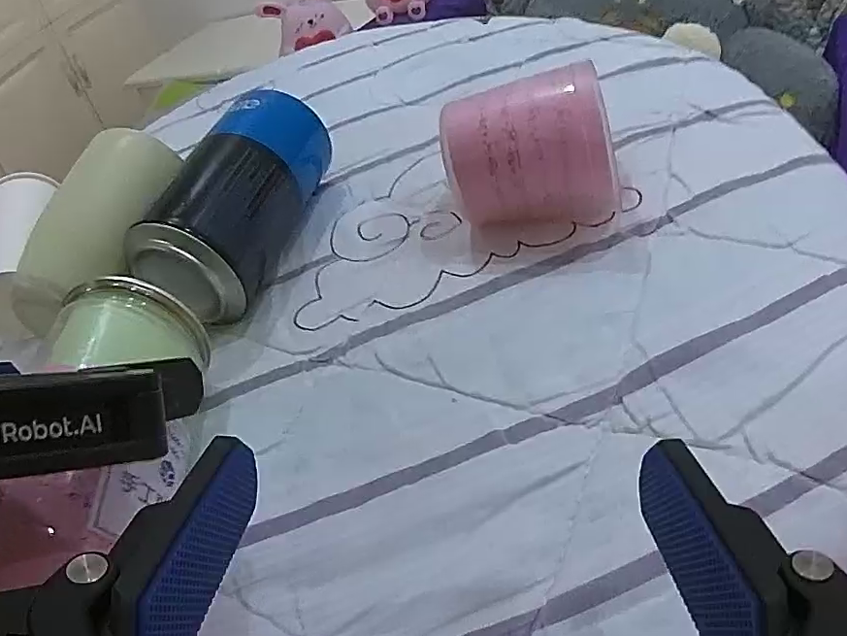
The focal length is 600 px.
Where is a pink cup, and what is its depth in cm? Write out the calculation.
Location: (529, 150)
Edges: (446, 171), (609, 137)
Apparent span = √((609 - 446)² + (171 - 137)²) = 167 px
True span ≈ 6.6 cm
Depth = focal length × true span / apparent span = 600 × 6.6 / 167 = 23.7 cm
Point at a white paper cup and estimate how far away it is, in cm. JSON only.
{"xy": [11, 207], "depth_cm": 28.7}
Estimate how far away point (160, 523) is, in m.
0.083
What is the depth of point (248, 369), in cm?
23.5
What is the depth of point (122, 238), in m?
0.253
